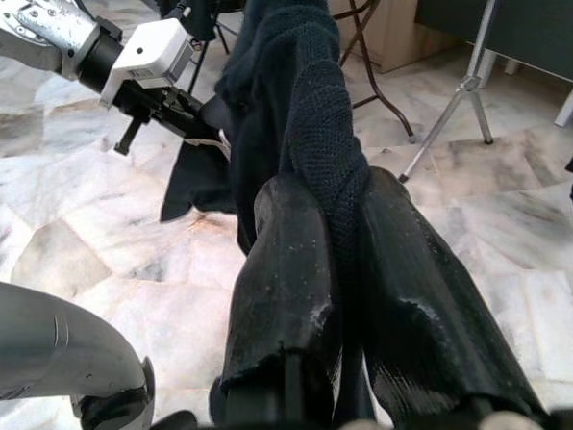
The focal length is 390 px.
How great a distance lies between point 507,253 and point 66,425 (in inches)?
45.72

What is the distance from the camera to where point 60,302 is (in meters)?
0.337

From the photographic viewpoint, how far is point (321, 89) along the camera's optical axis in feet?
0.291

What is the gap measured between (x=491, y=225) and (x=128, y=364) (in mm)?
1081

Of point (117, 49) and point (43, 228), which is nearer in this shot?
point (117, 49)

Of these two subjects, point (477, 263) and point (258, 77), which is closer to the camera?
point (258, 77)

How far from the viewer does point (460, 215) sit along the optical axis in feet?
3.870

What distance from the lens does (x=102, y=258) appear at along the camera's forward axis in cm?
112.9

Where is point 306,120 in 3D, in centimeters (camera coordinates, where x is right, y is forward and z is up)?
(0.4, 8.4, 2.1)

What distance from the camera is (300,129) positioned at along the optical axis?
8.5 cm

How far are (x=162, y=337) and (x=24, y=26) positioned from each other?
81.3cm

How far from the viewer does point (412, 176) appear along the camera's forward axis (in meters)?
1.329

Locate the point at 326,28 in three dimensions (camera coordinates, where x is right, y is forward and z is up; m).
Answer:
(0.012, 0.111, 0.054)

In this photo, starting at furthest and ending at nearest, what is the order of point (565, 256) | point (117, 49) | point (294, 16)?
point (565, 256) → point (117, 49) → point (294, 16)

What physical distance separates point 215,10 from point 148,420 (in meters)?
0.892

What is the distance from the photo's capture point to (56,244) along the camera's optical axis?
117.9 cm

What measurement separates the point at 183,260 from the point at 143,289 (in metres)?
0.133

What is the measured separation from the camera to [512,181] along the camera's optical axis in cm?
128.0

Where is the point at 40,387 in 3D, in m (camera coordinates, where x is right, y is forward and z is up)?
(-0.206, 0.328, -0.144)

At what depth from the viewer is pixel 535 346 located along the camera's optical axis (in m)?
0.887

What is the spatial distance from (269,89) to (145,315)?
0.997m

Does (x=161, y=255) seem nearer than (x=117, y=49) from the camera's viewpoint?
No

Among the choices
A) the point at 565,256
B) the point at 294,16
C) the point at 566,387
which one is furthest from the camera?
the point at 565,256
